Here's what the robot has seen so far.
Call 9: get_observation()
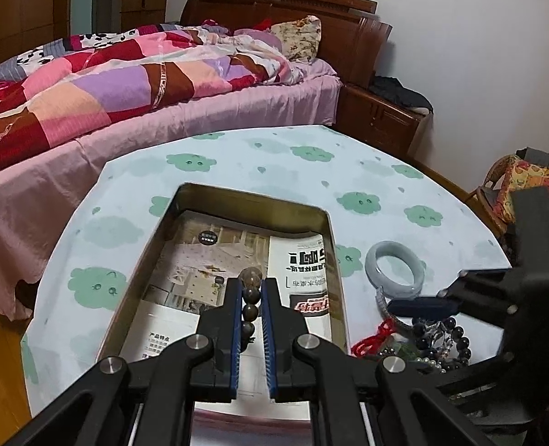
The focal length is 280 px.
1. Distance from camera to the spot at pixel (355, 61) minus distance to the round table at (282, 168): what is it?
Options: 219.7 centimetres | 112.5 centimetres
112.5 centimetres
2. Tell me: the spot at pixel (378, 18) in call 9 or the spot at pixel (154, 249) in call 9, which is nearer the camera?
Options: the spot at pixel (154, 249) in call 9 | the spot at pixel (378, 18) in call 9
the spot at pixel (154, 249) in call 9
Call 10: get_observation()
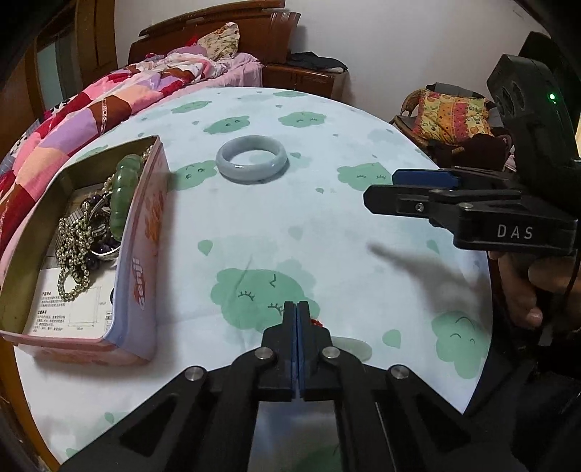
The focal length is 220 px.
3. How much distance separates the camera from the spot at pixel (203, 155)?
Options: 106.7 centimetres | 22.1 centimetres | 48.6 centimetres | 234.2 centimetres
22.1 centimetres
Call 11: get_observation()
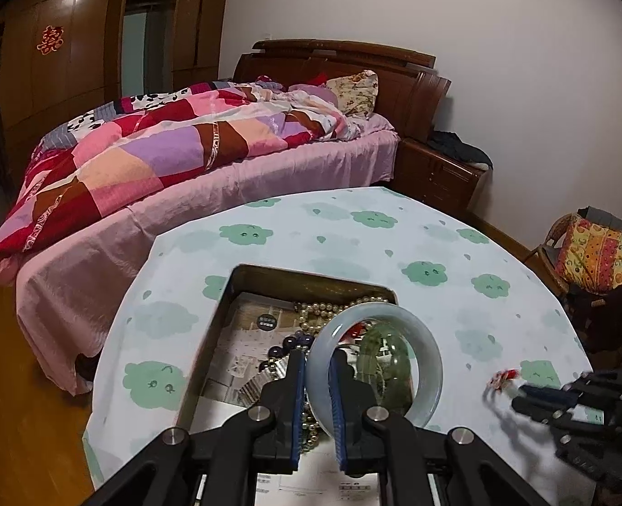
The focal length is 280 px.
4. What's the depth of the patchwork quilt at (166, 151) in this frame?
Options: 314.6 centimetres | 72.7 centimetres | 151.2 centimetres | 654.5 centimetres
72.7 centimetres
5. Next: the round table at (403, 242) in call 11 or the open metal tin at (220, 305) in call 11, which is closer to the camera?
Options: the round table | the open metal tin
the open metal tin
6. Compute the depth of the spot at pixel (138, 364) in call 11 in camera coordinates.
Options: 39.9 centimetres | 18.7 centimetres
18.7 centimetres
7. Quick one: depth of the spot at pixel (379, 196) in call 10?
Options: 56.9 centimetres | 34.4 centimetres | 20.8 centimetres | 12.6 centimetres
12.6 centimetres
